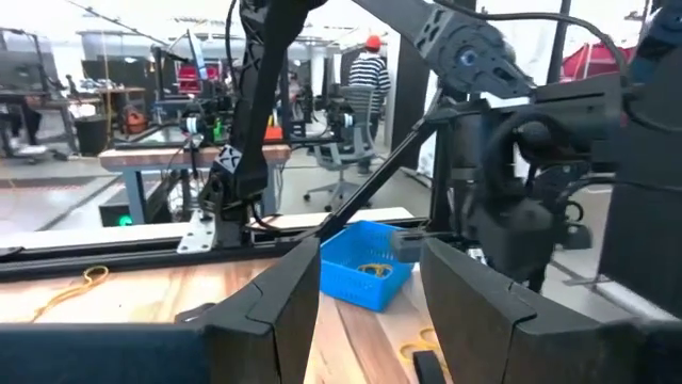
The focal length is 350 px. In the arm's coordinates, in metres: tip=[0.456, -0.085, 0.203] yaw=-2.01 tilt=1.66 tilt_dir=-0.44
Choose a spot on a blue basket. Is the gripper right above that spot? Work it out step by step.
Blue basket: at (366, 261)
Spot straight below the gripper: below the picture
Offset right in the picture ≈ 0.025 m
Offset up in the picture ≈ 0.403 m
Picture right, in the arm's axes = (cos(yaw), sin(yaw)) = (cos(-2.01), sin(-2.01)) = (-0.425, -0.905)
Picture up, in the arm's axes = (-sin(yaw), cos(yaw)) = (0.905, -0.425)
Move = offset right × picture right + offset up × picture up = 0.025 × (-0.425, -0.905) + 0.403 × (0.905, -0.425) = (0.354, -0.194) m
Goal = tip + move = (0.456, -0.085) + (0.354, -0.194) = (0.810, -0.279) m
Length of the move = √(0.354² + (-0.194)²) = 0.404 m
Lined up (within 0.02 m)? 0.404 ≥ 0.02, so no
